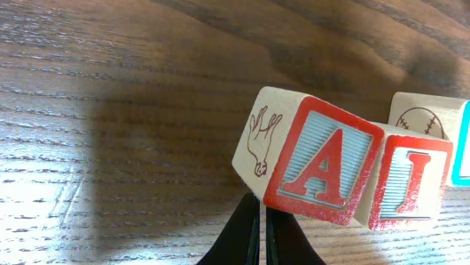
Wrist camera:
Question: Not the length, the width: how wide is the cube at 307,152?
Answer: Approximately 1.5 in.

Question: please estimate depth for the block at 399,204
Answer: Approximately 3.4 in.

